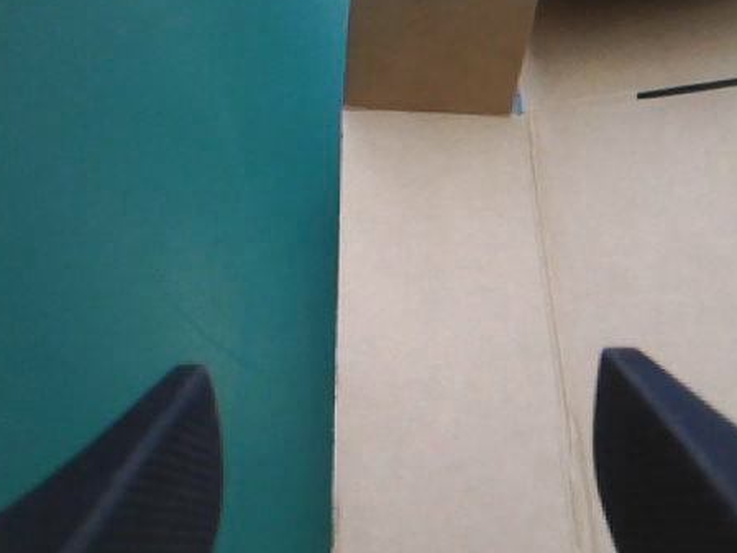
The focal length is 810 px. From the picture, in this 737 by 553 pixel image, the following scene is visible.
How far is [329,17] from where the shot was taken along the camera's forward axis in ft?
1.703

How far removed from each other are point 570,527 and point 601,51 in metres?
0.257

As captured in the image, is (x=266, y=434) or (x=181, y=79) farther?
(x=181, y=79)

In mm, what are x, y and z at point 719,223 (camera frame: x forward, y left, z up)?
(381, -167, 25)

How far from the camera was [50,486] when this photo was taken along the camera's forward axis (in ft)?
0.290

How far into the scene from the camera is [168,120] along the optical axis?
1.685 feet

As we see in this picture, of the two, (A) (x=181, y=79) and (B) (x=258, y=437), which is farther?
(A) (x=181, y=79)

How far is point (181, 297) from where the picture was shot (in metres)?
0.449

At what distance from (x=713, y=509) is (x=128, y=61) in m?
0.534

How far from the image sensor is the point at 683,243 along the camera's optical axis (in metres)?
0.382

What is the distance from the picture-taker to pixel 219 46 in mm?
533

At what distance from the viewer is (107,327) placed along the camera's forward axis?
453mm

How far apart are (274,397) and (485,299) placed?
0.114 meters

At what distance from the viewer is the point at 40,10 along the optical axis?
599mm

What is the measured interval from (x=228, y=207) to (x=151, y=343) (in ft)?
0.286

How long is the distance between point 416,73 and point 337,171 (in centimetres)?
7.4

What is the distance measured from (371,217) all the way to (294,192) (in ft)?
0.211

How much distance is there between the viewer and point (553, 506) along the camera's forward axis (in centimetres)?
34.3

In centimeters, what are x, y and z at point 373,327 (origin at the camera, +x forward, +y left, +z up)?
(38.9, -0.2, -2.4)

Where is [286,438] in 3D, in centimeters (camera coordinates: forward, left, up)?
(39.6, 3.9, -7.6)

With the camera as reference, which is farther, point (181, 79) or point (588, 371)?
point (181, 79)
